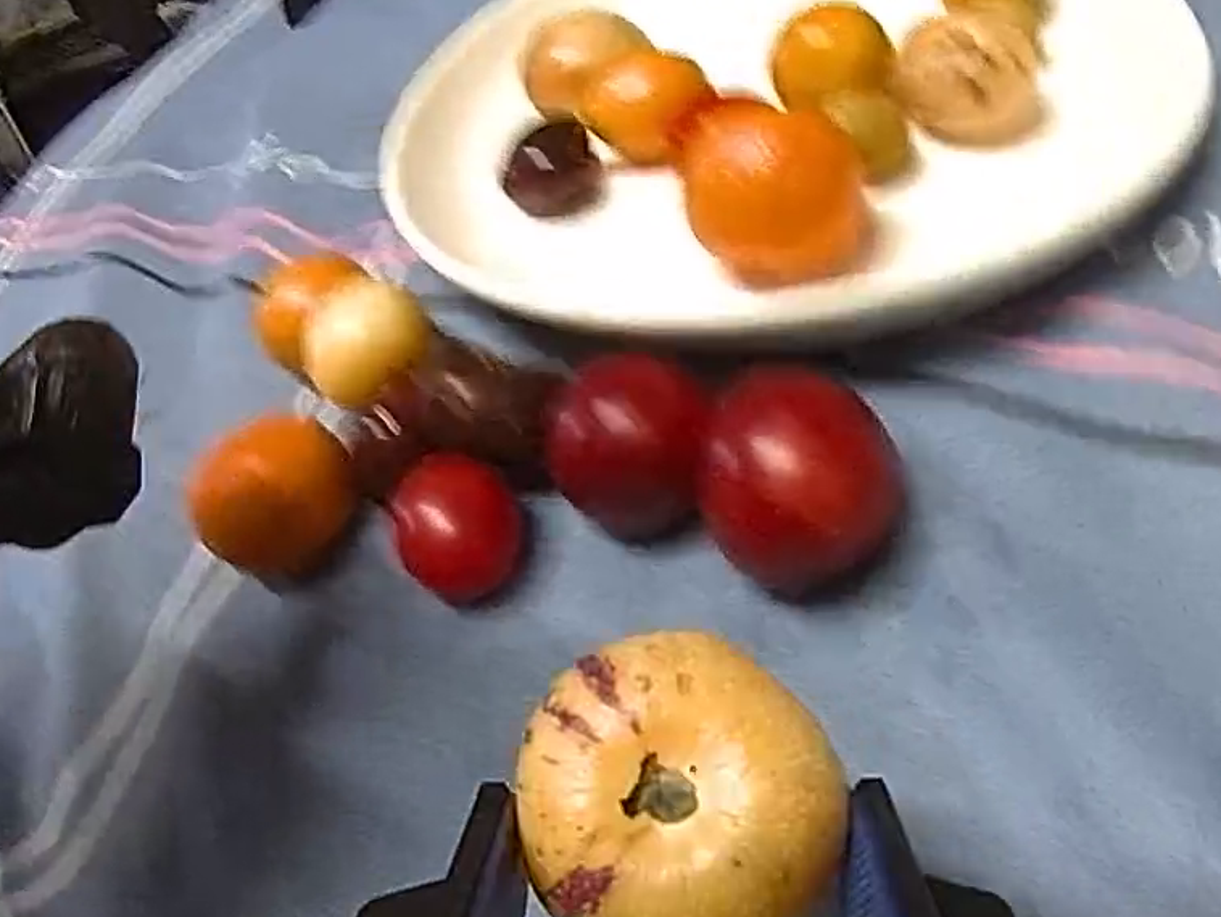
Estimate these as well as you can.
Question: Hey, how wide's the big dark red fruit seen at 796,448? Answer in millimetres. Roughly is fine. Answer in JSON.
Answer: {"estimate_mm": 38}

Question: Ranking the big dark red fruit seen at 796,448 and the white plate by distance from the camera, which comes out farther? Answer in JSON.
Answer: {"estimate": "white plate"}

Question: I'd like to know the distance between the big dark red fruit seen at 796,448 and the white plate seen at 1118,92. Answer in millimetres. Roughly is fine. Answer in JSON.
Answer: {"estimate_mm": 170}

